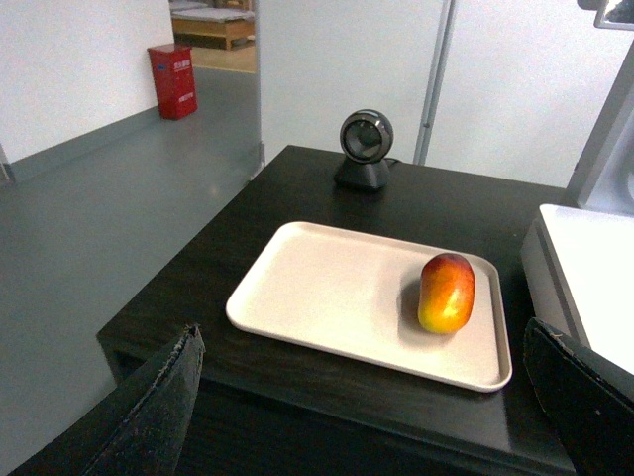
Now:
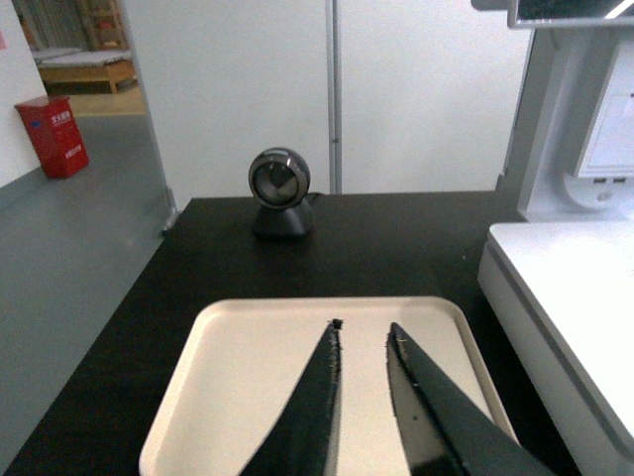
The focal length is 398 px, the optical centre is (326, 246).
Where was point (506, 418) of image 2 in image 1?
[508, 347]
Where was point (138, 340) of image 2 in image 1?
[232, 235]
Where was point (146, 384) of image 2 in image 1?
[234, 264]
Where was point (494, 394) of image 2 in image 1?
[504, 330]
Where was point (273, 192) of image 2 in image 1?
[359, 148]
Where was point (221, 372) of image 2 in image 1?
[291, 269]
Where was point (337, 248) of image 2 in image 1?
[403, 205]
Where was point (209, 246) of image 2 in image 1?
[296, 182]
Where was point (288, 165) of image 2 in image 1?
[377, 125]
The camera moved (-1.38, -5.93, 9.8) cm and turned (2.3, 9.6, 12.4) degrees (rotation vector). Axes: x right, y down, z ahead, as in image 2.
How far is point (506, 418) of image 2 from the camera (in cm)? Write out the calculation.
In image 1: (508, 347)
Lens distortion: small
Without the rotation = (508, 347) rotated by (-2.3, -9.6, -12.4) degrees = (452, 325)
Shift in y = 325 − 418 = -93 px
Pixels from centre = 325 − 246 = 79 px
Depth = (focal length × move down − pixels from centre × move ahead) ÷ shift = (398 × (-5.93) − 79 × 9.8) ÷ (-93) = (-2360.14 − 774.2) ÷ (-93) = -3134.34 ÷ (-93) = 33.7 cm
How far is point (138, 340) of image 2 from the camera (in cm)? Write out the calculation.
In image 1: (232, 235)
Lens distortion: small
Without the rotation = (232, 235) rotated by (-2.3, -9.6, -12.4) degrees = (160, 280)
Shift in y = 280 − 340 = -60 px
Pixels from centre = 280 − 246 = 34 px
Depth = (focal length × move down − pixels from centre × move ahead) ÷ shift = (398 × (-5.93) − 34 × 9.8) ÷ (-60) = (-2360.14 − 333.2) ÷ (-60) = -2693.34 ÷ (-60) = 44.9 cm
